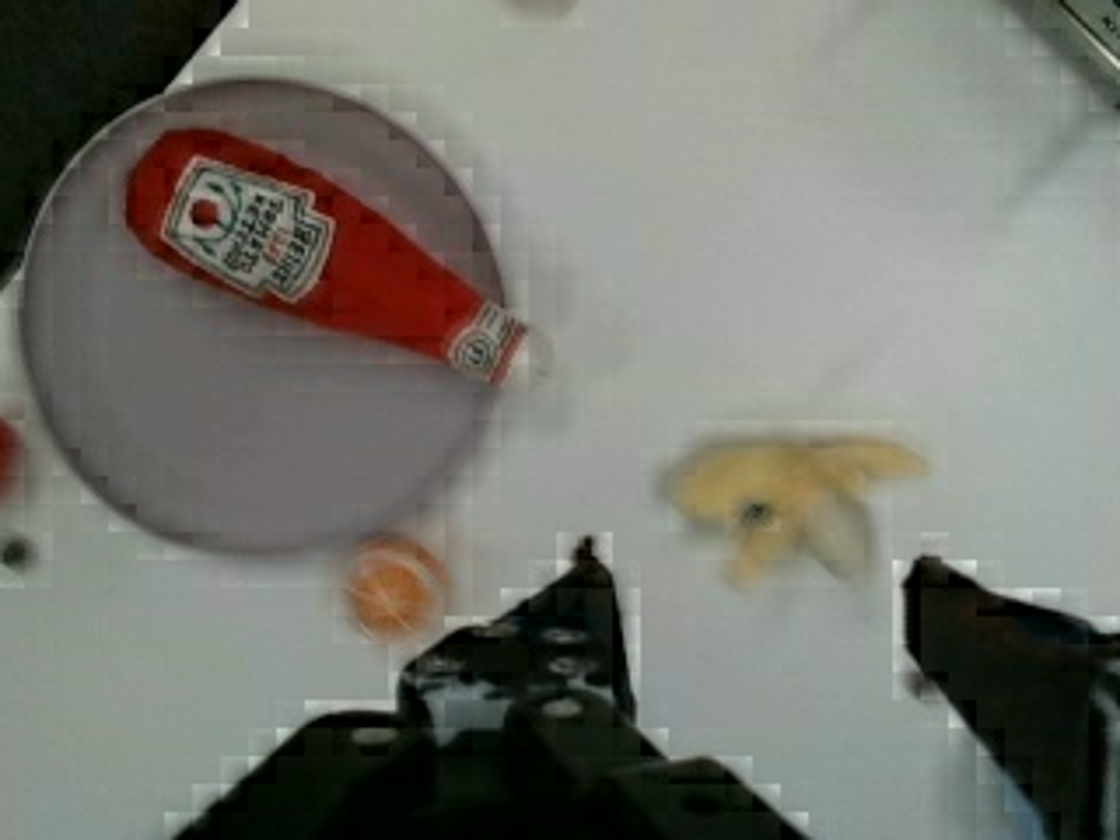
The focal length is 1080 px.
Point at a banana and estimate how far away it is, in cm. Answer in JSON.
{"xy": [792, 495], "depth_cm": 56.8}
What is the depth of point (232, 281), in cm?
54.3
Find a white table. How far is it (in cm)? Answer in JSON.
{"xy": [883, 225], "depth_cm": 56.8}
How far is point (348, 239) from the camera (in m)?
0.54
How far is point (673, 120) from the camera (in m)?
0.57
